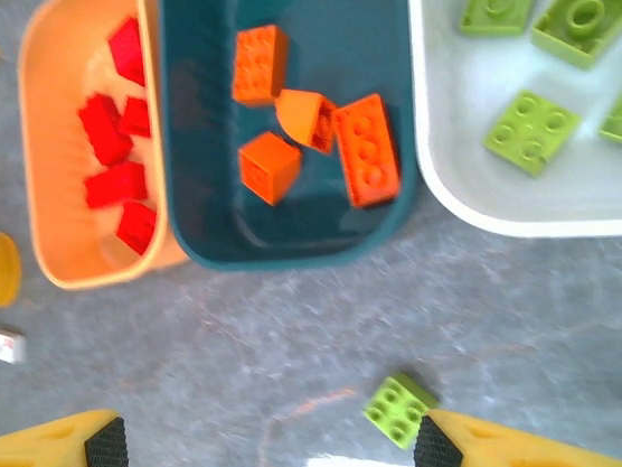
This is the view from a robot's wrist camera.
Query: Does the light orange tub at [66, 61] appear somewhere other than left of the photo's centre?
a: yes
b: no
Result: b
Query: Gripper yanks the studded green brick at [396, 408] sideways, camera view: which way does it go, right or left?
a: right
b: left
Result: b
